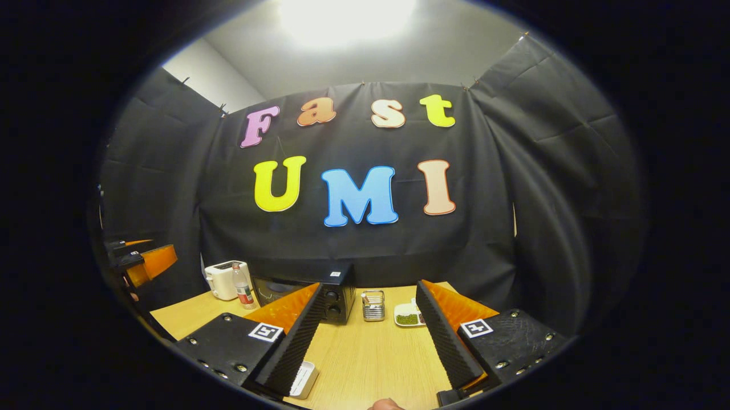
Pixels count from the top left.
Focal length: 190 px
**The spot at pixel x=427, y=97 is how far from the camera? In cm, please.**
About 79.1 centimeters from the camera.

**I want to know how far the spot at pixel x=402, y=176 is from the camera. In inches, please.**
30.2 inches, roughly.

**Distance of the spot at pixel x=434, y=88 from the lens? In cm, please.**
I'd say 79.6 centimeters.

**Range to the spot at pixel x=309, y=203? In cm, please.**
80.5 centimeters.

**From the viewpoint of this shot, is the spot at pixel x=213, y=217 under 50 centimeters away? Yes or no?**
No.

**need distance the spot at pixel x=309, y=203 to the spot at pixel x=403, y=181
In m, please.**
approx 0.433 meters

